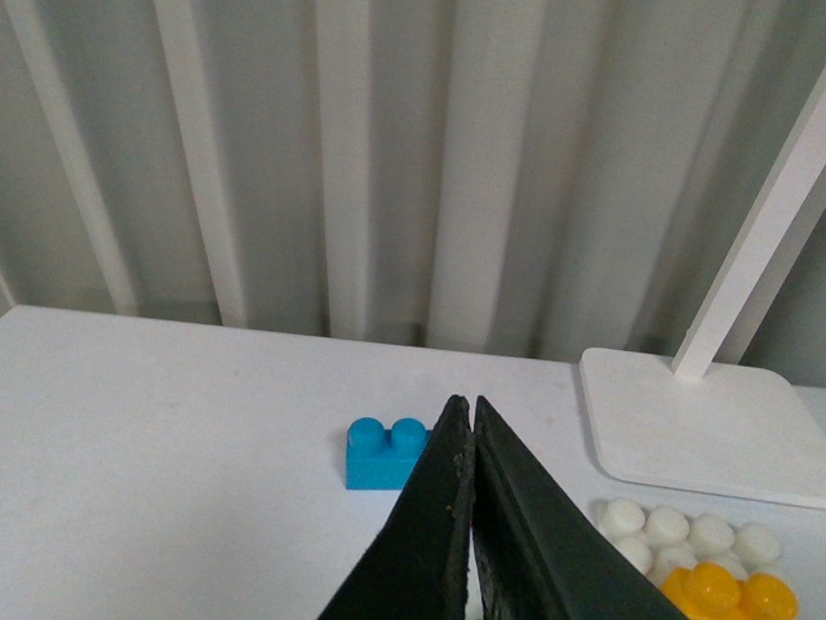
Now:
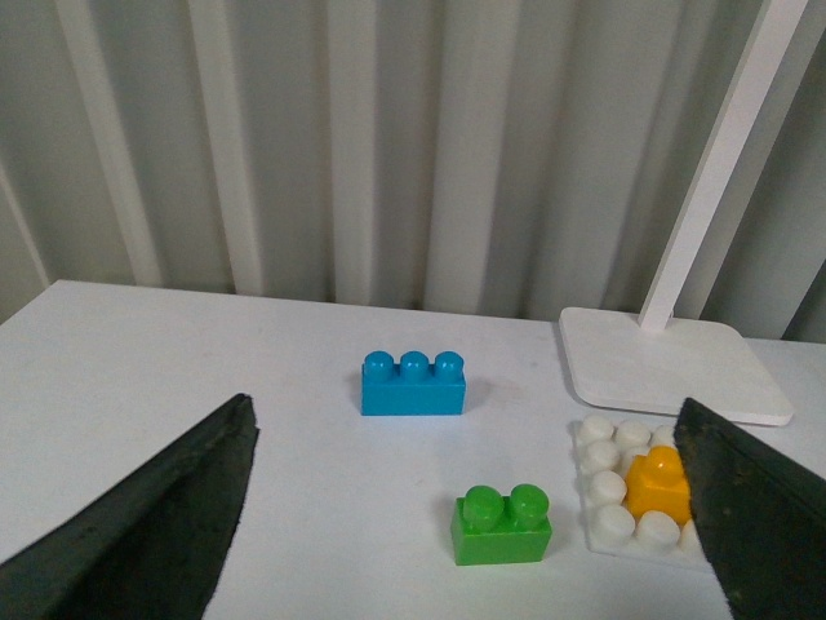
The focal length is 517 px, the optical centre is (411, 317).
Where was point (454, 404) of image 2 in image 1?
hidden
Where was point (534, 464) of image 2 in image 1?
hidden
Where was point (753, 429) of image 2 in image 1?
[808, 513]
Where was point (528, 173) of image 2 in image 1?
[549, 193]
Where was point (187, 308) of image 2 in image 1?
[157, 342]
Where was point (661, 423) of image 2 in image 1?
[702, 508]
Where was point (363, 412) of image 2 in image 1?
[348, 486]
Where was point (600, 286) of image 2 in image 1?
[628, 322]
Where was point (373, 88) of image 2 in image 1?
[368, 96]
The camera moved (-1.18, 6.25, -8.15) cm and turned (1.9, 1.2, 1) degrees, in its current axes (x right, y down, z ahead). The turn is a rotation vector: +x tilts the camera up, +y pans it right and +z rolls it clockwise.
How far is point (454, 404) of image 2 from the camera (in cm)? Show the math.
Same point in image 1: hidden, so can't triangulate
Depth: about 49.8 cm
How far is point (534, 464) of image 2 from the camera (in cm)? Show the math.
Same point in image 1: hidden, so can't triangulate
Depth: about 46.1 cm
